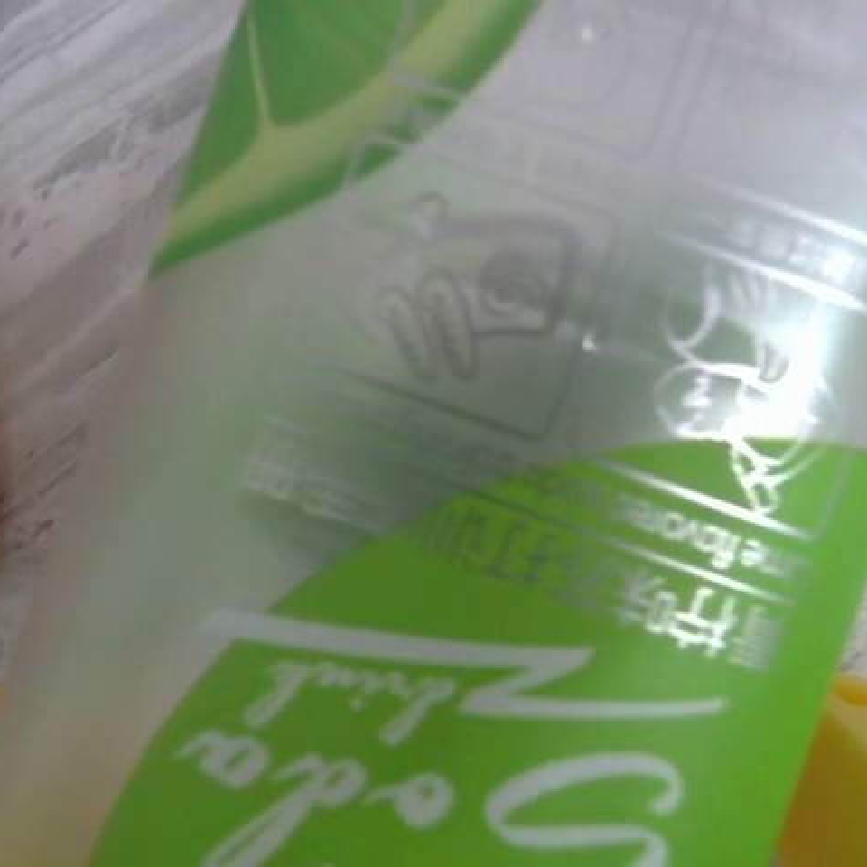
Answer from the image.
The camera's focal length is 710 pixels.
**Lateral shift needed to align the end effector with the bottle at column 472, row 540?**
right by 0.2 cm

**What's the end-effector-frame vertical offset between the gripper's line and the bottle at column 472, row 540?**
up by 4.1 cm

